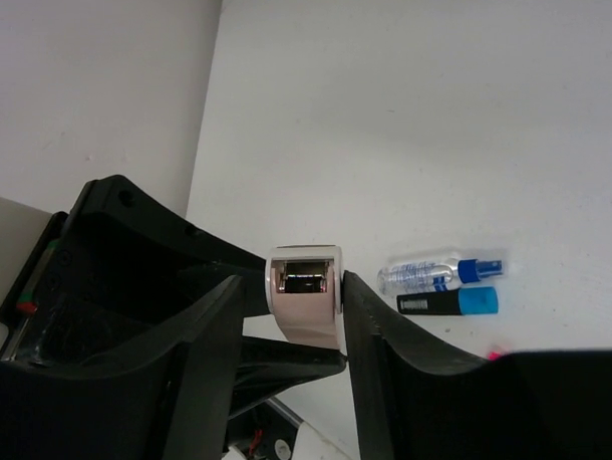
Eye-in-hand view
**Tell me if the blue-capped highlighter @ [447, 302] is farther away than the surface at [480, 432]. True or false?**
True.

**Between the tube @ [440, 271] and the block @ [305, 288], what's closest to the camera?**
The block.

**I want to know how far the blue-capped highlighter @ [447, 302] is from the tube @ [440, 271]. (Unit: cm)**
3.2 centimetres.

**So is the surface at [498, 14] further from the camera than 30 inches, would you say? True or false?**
False.

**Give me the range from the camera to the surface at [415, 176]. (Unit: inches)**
17.2 inches.

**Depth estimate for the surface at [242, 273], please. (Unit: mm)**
185 millimetres.

